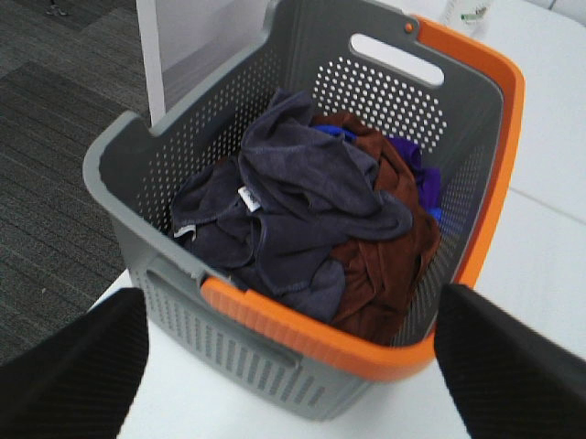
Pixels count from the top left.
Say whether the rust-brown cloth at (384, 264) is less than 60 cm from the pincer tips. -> Yes
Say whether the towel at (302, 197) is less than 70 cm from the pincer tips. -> Yes
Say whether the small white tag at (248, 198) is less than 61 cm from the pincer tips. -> Yes
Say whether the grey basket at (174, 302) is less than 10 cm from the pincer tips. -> No
